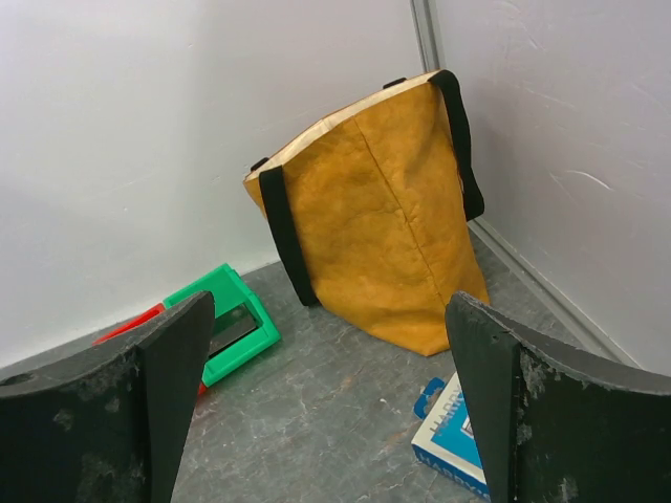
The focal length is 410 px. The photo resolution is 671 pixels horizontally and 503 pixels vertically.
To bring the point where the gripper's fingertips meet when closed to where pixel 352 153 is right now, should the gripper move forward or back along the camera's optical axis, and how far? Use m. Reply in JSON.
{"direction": "forward", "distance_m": 0.302}

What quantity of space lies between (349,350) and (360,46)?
48.4 centimetres

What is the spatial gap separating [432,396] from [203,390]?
310mm

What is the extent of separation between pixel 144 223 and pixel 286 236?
363 mm

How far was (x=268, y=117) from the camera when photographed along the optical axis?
70.0cm

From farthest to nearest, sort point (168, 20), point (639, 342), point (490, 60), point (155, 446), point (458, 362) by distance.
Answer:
point (168, 20)
point (490, 60)
point (639, 342)
point (458, 362)
point (155, 446)

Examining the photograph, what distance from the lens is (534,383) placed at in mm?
86

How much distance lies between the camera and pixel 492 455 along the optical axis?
109mm

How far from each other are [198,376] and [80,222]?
2.401 feet

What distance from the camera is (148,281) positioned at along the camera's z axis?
2.662 feet

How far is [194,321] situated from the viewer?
13.1cm

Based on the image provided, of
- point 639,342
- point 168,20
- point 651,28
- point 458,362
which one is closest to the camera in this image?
point 458,362

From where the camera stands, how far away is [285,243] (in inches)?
21.32

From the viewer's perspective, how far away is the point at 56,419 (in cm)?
6.5

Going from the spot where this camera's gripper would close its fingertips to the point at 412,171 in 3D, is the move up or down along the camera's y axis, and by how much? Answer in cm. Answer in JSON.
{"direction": "up", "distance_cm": 10.8}

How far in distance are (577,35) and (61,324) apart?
960 millimetres

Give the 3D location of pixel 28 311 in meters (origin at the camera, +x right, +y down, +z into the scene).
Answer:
(-0.599, 0.115, 0.798)

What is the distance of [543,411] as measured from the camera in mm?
82

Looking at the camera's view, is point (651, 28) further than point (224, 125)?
No

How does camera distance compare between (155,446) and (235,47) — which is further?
(235,47)

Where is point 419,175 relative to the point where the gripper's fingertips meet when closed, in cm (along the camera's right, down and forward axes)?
(9.9, -10.5, 31.3)

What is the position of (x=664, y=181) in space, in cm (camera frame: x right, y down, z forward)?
(26.8, -5.8, 33.0)

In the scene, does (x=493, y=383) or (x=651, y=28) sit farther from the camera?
(x=651, y=28)

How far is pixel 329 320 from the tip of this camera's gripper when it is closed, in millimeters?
477

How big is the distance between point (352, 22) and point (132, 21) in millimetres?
332

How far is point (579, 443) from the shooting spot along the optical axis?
2.78 inches

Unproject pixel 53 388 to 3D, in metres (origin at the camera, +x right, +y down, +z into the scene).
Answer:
(-0.047, 0.023, 0.068)
